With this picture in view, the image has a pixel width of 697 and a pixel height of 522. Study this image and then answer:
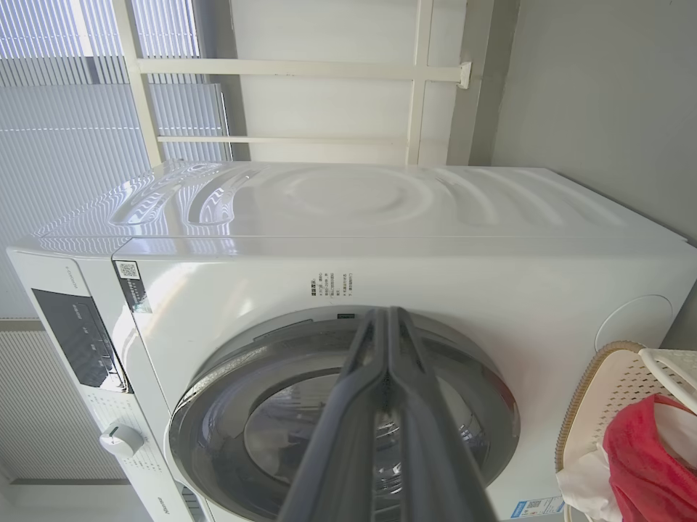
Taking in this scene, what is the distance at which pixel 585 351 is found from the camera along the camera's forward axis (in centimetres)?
43.4

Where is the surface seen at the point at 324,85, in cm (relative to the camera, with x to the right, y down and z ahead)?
(-7.0, -51.0, 103.1)

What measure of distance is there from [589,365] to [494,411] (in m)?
0.147

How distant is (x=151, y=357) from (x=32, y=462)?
208.2 cm

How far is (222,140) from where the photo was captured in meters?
1.075

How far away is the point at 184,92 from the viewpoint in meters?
1.034

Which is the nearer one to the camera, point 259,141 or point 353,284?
point 353,284

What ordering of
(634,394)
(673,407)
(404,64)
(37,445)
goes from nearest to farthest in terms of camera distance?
(673,407)
(634,394)
(404,64)
(37,445)

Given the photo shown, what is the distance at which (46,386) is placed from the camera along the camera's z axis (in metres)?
1.523

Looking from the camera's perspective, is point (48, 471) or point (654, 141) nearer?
point (654, 141)

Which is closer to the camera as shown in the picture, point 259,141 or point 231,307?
point 231,307

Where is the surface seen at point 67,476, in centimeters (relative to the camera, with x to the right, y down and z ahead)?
(-142.6, 109.5, 182.2)

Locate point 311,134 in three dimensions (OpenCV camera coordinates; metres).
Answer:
(-0.114, -0.388, 1.099)

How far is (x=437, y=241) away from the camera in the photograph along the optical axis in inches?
14.91

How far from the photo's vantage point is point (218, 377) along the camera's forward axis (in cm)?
39.1

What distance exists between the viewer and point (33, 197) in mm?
1174

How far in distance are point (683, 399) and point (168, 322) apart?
0.507 meters

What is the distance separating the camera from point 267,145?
3.663ft

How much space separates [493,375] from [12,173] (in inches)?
58.33

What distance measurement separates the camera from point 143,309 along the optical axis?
39.5 centimetres

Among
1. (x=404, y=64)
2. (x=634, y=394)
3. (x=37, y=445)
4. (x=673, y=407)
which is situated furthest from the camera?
(x=37, y=445)

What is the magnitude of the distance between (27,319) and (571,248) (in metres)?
1.832

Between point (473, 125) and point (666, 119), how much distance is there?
0.573 meters
